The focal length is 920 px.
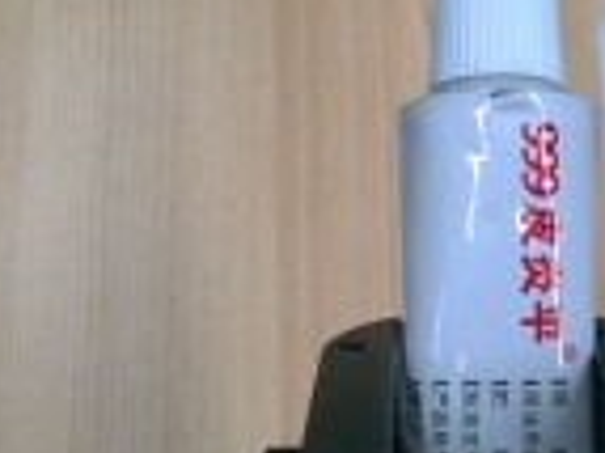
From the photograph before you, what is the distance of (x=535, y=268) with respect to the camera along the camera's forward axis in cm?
7.4

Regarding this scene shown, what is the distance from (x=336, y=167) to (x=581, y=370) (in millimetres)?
160

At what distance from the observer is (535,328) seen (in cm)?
7.4

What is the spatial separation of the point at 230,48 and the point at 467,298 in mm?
181

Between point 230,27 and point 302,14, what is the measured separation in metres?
0.019

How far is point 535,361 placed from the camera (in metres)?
0.074

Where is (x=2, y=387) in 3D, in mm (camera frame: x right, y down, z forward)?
(-67, 37, 215)

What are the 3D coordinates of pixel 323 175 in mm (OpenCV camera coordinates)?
(6, -12, 233)

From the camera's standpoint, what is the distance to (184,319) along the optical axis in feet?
0.722

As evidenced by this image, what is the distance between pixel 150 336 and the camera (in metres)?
0.219

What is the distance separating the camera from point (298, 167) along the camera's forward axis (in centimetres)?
23.4

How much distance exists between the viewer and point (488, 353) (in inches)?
2.94

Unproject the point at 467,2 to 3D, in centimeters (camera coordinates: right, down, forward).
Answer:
(1.4, -1.9, 7.9)

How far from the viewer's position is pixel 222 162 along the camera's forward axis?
0.234 m

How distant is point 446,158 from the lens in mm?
75
